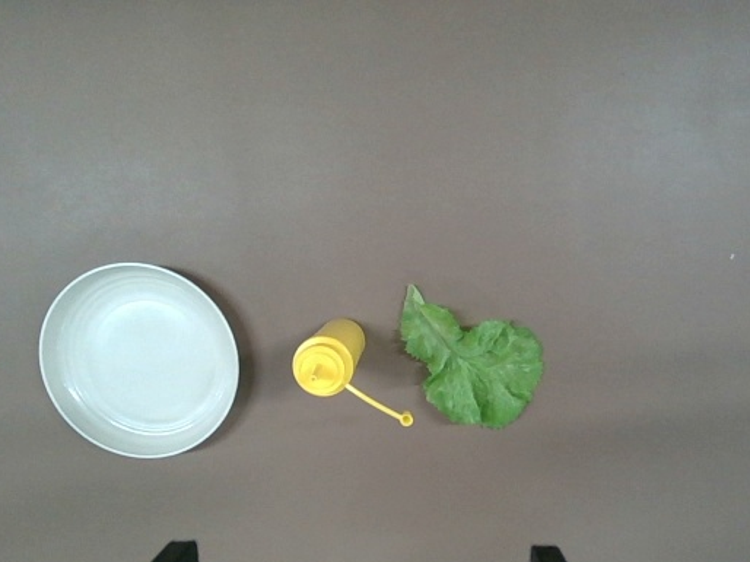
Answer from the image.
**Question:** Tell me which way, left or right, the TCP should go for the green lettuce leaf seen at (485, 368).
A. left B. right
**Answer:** B. right

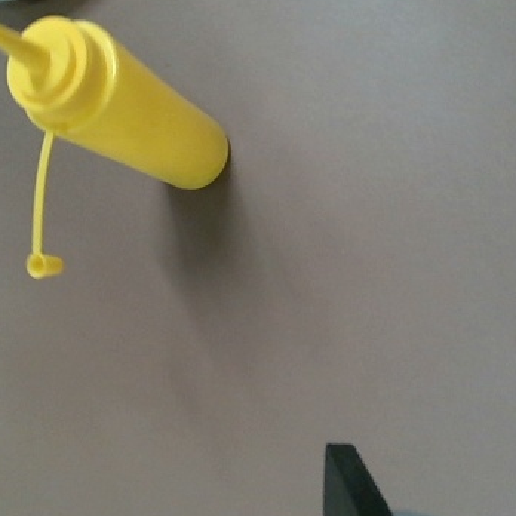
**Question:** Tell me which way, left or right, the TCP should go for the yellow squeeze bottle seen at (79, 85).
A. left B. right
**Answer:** A. left

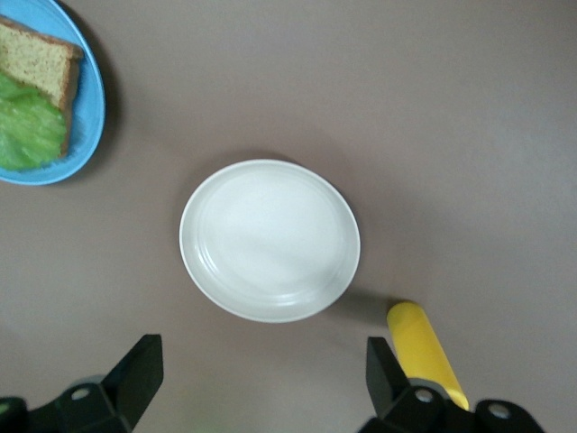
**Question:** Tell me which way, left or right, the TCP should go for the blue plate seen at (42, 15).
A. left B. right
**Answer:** A. left

